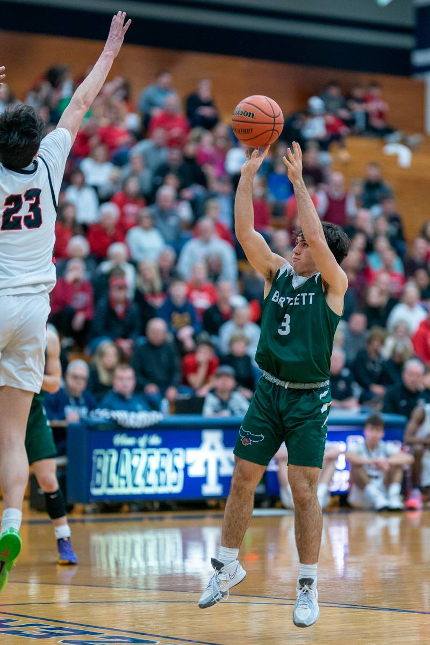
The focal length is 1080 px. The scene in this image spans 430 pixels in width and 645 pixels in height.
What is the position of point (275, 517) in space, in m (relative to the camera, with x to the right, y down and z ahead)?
(0.69, 2.22, 12.30)

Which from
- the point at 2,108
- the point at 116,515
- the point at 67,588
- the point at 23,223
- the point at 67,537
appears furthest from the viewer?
the point at 2,108

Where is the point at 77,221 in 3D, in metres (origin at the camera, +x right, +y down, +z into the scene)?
(-2.09, -1.54, 16.41)

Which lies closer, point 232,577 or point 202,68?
point 232,577

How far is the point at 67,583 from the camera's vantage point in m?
7.40

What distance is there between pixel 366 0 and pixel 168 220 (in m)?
13.1

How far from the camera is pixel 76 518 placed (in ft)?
39.3

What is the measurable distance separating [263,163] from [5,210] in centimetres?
1570

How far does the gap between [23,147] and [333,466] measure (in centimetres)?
829

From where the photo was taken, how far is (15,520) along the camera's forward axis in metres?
5.48

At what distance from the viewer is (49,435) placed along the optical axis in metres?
8.48

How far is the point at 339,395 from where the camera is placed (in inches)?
600

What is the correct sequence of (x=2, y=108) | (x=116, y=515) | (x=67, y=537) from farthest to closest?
(x=2, y=108), (x=116, y=515), (x=67, y=537)

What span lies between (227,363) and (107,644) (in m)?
9.81

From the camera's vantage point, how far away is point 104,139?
18469mm

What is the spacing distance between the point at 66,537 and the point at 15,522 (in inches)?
123

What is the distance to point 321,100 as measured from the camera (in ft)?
80.1

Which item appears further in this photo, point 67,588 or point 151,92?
point 151,92

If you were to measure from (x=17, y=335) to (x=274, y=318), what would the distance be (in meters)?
1.48

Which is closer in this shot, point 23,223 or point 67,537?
point 23,223

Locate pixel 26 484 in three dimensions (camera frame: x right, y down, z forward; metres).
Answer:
(-1.01, 0.86, 5.76)

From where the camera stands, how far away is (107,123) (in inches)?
728

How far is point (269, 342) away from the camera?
6.12 meters
